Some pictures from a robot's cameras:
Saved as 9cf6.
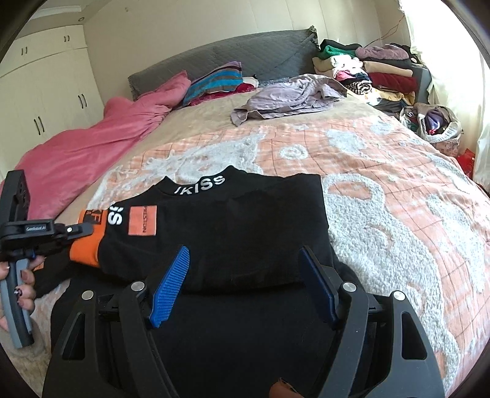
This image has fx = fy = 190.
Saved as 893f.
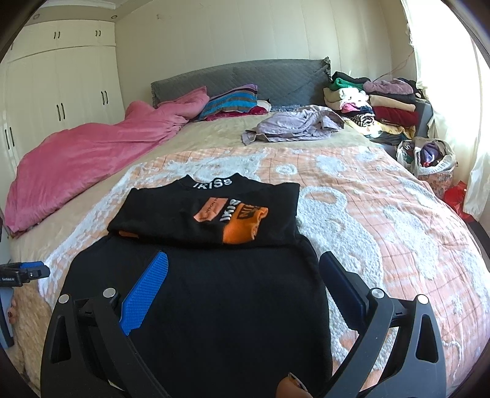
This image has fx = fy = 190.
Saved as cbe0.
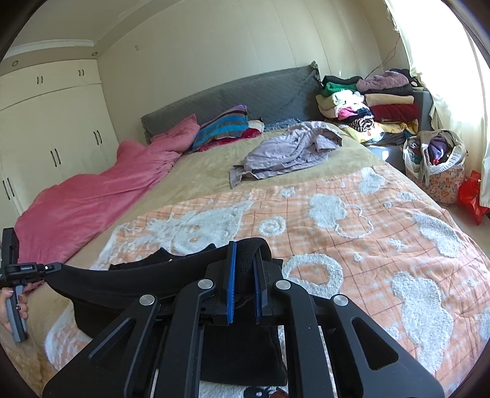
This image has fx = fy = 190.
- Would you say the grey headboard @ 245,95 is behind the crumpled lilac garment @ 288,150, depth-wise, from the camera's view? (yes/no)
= Yes.
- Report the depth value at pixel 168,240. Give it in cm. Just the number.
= 47.5
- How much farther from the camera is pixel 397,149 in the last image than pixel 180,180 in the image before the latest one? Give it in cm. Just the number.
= 61.0
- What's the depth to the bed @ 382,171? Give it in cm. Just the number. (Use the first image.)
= 25.9
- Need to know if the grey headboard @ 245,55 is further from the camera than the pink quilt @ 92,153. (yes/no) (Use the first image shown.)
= Yes.
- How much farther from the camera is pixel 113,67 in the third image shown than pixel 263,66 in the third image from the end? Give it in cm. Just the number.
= 28.7
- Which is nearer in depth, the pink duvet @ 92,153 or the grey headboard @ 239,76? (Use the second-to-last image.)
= pink duvet
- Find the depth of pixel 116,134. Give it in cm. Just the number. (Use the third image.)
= 230.7
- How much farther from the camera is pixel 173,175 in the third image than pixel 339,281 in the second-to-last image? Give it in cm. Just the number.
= 109.3
